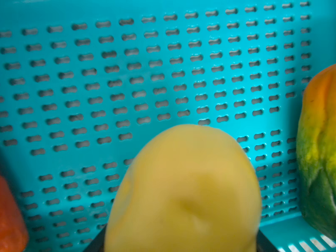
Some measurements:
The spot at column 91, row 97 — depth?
About 10.4 cm
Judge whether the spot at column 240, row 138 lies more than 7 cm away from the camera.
Yes
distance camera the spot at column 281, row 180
About 11.9 cm
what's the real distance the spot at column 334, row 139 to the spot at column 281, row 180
About 5.5 cm
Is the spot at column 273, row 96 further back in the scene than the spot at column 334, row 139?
Yes
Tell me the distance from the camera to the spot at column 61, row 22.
About 9.8 cm
